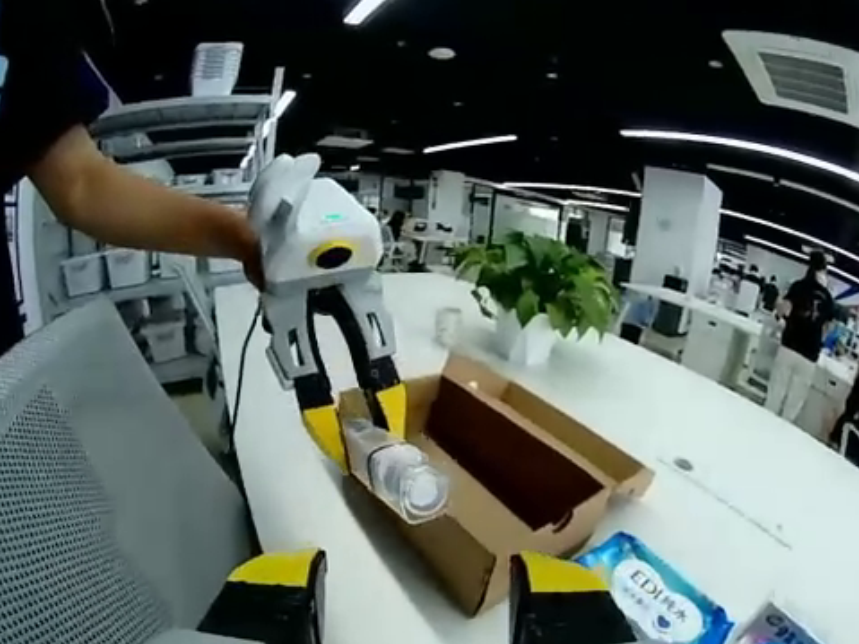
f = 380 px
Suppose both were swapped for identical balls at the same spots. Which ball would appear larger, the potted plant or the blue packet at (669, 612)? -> The blue packet
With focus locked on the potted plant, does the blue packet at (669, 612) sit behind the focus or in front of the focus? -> In front of the focus
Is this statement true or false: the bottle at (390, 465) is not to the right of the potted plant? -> True
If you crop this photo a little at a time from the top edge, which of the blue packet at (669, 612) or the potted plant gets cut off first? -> The potted plant
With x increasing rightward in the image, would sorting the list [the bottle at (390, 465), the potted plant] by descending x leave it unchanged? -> No
